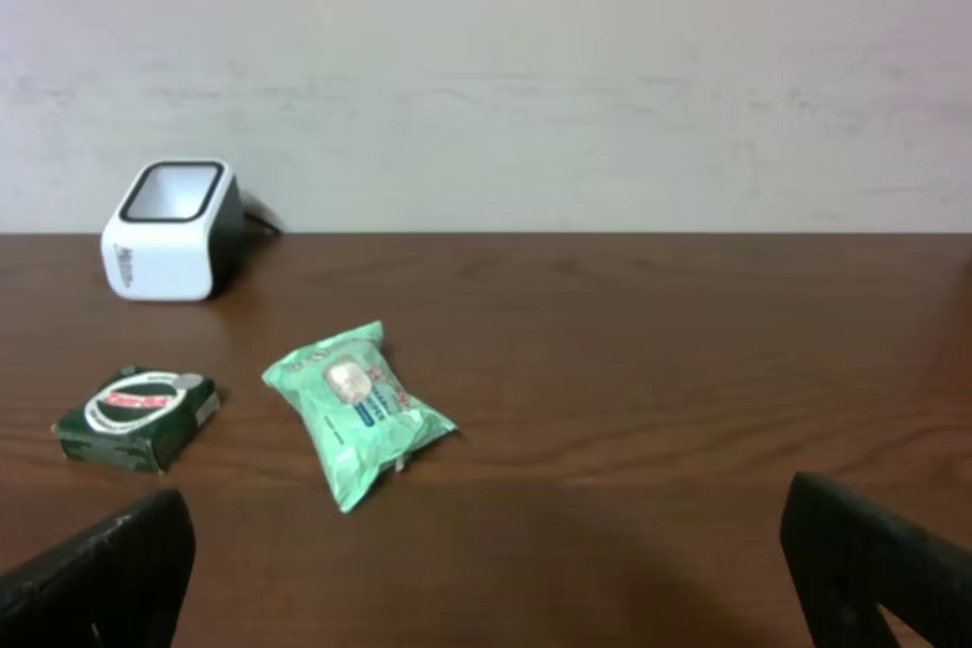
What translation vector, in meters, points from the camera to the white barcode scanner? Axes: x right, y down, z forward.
-0.237, -0.069, 0.460
